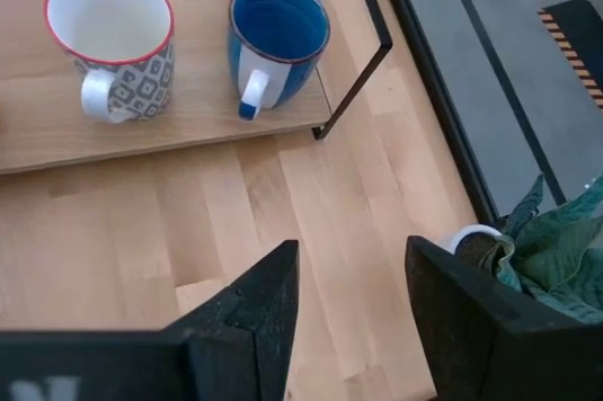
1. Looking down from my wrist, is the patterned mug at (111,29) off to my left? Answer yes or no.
Yes.
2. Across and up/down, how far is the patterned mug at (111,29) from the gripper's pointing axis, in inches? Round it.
Left by 6 inches and up by 3 inches.
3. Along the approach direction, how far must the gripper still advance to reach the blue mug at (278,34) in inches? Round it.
About 11 inches.
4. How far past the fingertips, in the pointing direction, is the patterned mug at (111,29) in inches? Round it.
About 8 inches.
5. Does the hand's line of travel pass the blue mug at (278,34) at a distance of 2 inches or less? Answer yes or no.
No.
